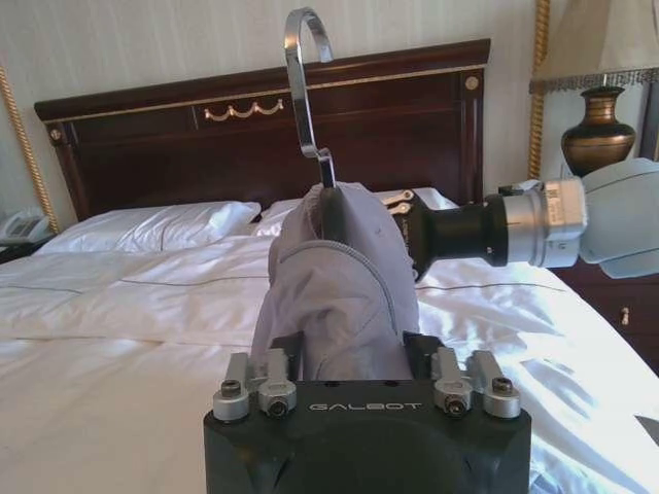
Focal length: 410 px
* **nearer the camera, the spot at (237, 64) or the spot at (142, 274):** The spot at (142, 274).
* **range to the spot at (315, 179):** 1.8 meters.
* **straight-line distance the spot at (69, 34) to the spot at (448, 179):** 1.8 meters.
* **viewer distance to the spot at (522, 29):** 1.5 meters.
